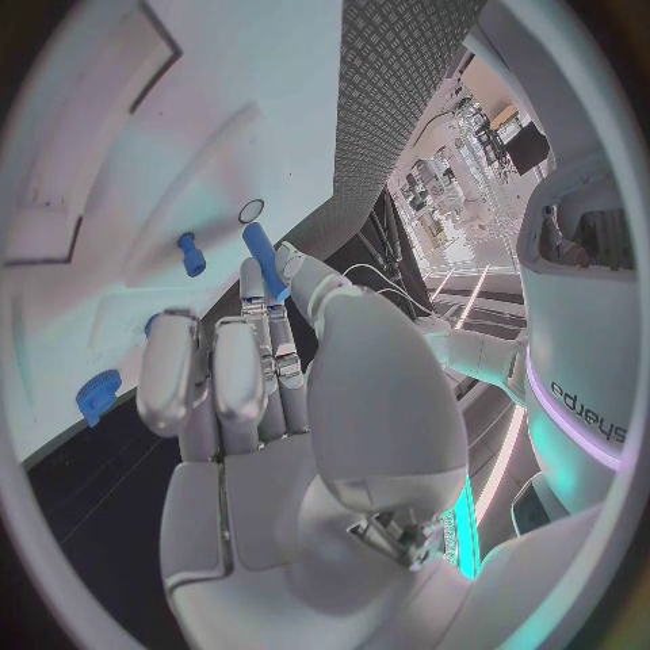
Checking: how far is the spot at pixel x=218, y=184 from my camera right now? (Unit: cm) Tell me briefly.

In camera coordinates, the spot at pixel x=218, y=184 has a depth of 8.2 centimetres.

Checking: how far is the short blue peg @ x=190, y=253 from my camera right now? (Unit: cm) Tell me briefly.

In camera coordinates, the short blue peg @ x=190, y=253 has a depth of 9.0 centimetres.

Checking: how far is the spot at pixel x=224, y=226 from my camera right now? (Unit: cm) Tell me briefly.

In camera coordinates, the spot at pixel x=224, y=226 has a depth of 11.6 centimetres.

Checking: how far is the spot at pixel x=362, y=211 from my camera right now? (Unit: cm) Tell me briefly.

In camera coordinates, the spot at pixel x=362, y=211 has a depth of 38.5 centimetres.

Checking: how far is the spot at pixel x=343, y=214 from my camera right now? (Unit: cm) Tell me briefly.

In camera coordinates, the spot at pixel x=343, y=214 has a depth of 31.8 centimetres.

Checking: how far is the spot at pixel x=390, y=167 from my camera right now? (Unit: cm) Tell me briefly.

In camera coordinates, the spot at pixel x=390, y=167 has a depth of 23.2 centimetres.

